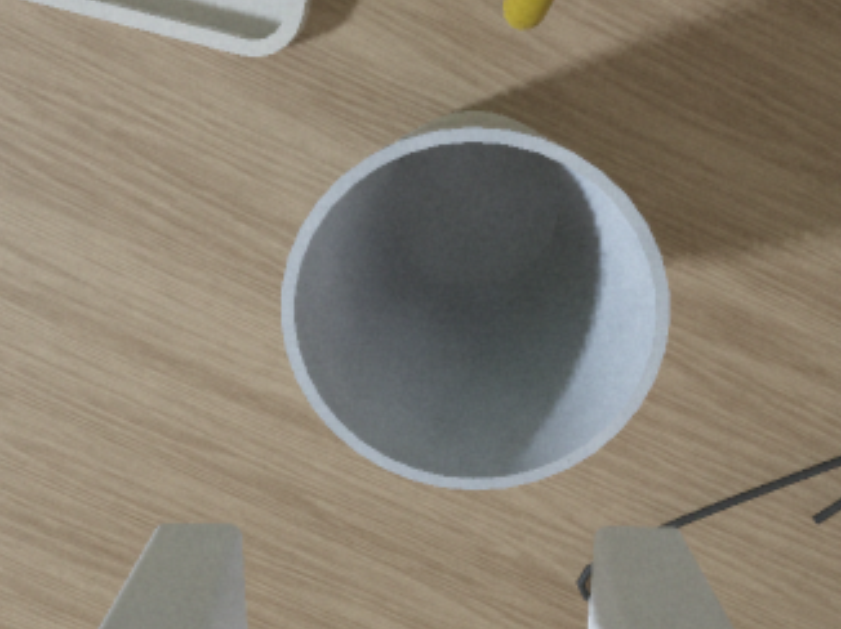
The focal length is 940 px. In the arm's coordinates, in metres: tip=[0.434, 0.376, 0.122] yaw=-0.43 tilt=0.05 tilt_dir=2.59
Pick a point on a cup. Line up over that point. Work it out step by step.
Cup: at (475, 305)
Spot straight below the gripper: (452, 193)
Offset right in the image ≈ 0.009 m
Offset up in the image ≈ -0.033 m
Image right, in the arm's axes = (cos(yaw), sin(yaw)) = (cos(-0.43), sin(-0.43)) = (0.909, -0.417)
Image up, in the arm's axes = (-sin(yaw), cos(yaw)) = (0.417, 0.909)
Move = offset right × image right + offset up × image up = 0.009 × (0.909, -0.417) + (-0.033) × (0.417, 0.909) = (-0.006, -0.034) m
Goal = tip + move = (0.434, 0.376) + (-0.006, -0.034) = (0.428, 0.342) m
Length of the move = √((-0.006)² + (-0.034)²) = 0.035 m
Lined up already (within 0.02 m)? 0.035 ≥ 0.02, so no
